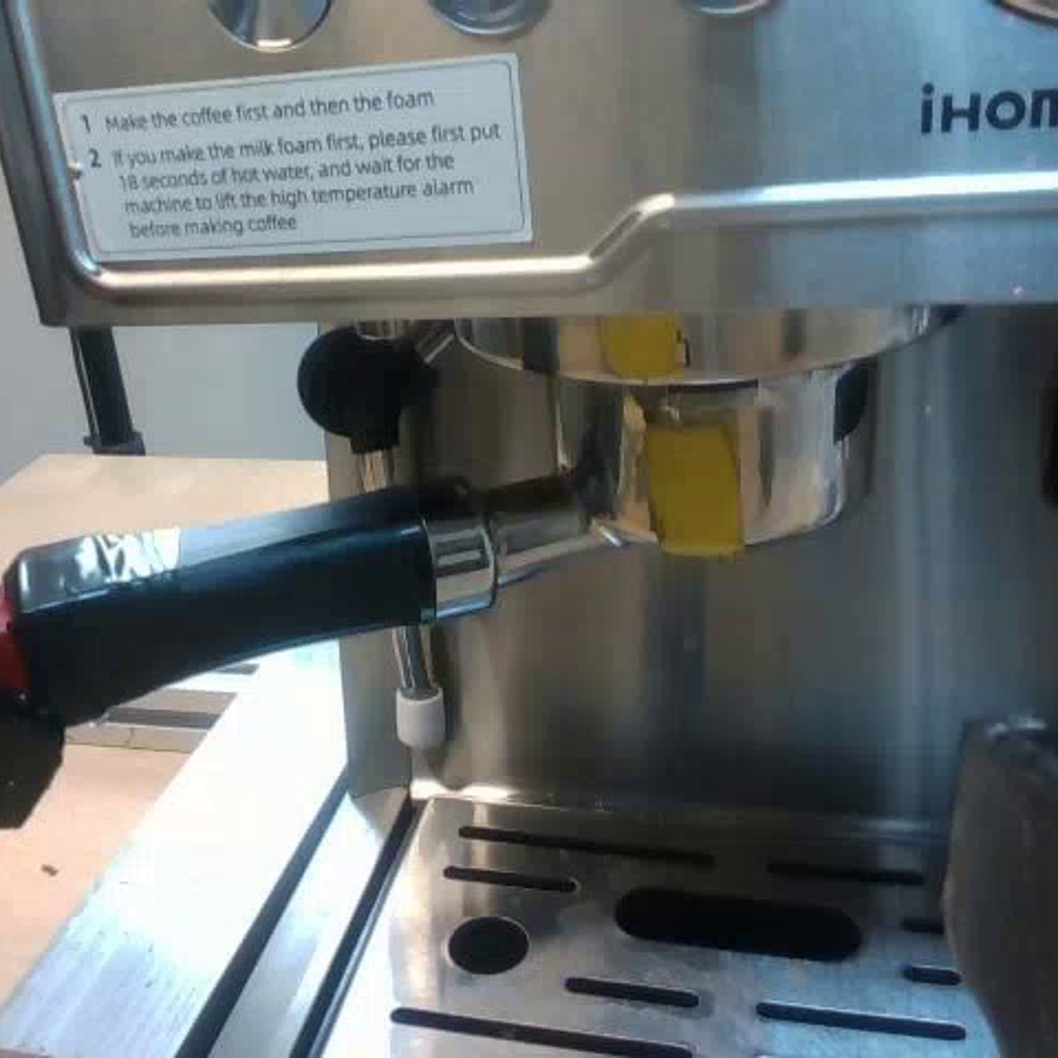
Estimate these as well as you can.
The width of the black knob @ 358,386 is 27 mm.
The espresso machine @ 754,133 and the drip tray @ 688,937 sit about 203 mm from each other.
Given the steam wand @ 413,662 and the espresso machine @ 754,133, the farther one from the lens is the steam wand.
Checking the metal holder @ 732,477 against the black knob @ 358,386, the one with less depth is the metal holder.
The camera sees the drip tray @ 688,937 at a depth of 316 mm.
